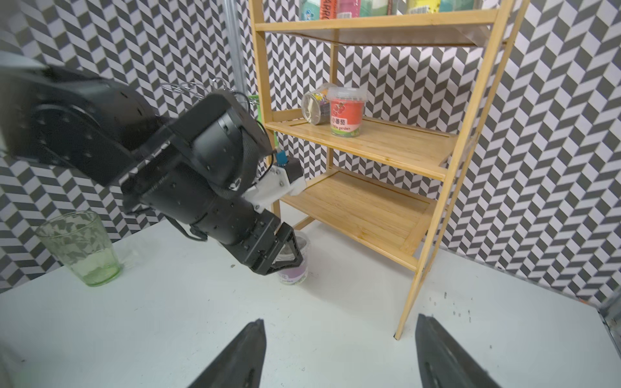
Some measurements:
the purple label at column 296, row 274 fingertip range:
39.0 centimeters
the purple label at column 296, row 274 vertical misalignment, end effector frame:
down 25.4 centimeters
